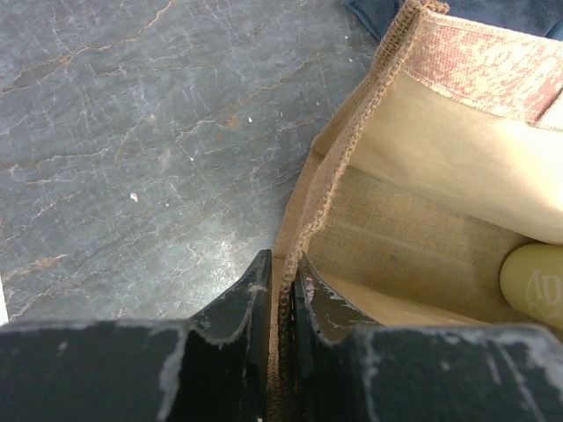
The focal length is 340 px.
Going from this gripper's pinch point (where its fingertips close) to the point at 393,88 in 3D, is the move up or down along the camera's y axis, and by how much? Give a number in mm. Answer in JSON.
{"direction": "up", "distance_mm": 71}

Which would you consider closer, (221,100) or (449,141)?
(449,141)

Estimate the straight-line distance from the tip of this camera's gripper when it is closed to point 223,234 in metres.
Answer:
0.218

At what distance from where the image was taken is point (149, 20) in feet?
1.151

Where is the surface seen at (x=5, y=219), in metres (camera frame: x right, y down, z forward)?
(-0.290, 0.009, 0.349)

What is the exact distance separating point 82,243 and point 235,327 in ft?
1.134

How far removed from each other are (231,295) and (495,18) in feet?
1.204

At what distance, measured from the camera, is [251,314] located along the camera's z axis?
0.082m

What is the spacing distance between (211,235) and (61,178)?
0.543 feet

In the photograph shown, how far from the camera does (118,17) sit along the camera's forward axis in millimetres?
350

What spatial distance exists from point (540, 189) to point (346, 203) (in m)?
0.186

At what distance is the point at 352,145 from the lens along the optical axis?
11.7 centimetres

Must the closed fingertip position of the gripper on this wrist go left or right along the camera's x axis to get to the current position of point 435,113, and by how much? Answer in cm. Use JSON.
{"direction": "right", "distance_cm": 6.9}

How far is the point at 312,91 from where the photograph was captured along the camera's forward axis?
1.176 ft

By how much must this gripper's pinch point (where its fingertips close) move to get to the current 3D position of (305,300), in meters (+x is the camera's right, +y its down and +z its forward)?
(0.007, 0.005, -0.058)

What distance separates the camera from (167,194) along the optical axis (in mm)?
355

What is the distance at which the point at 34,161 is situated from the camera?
1.146 feet

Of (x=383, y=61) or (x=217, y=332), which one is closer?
(x=217, y=332)

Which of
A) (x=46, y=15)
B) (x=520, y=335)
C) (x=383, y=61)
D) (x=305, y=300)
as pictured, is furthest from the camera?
(x=46, y=15)

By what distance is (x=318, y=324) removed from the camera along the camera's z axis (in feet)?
0.241

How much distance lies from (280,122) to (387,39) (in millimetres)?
247

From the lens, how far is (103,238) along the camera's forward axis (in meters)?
0.353

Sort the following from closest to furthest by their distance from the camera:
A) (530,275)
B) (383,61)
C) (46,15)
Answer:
(383,61)
(530,275)
(46,15)

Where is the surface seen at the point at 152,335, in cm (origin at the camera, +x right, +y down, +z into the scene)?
(-1.3, 1.2, 3.3)

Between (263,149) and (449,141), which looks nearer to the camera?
(449,141)

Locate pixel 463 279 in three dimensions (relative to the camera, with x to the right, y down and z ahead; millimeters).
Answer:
(189, 74, 366)
